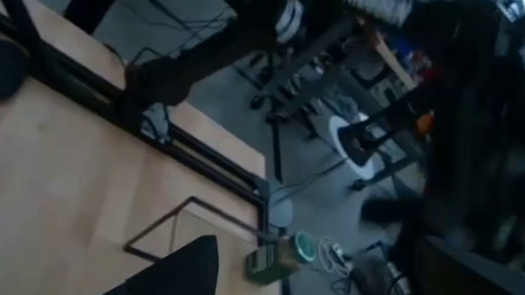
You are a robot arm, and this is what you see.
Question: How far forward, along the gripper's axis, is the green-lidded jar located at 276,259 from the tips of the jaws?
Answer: 34.4 cm

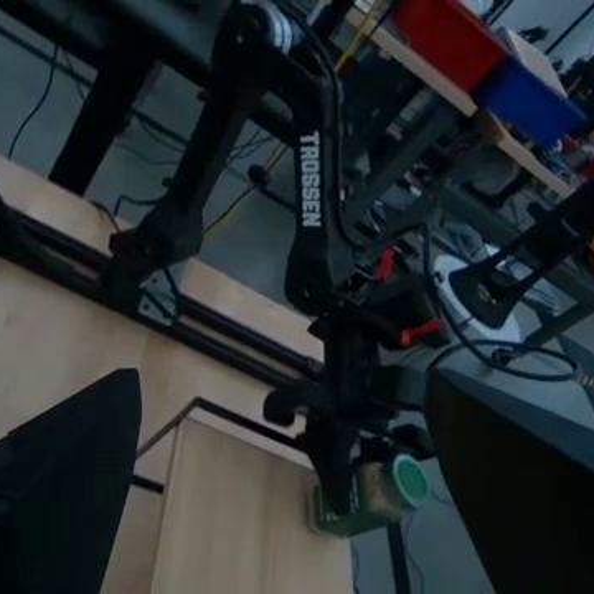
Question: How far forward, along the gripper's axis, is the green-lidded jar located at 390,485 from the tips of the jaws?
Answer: 25.6 cm

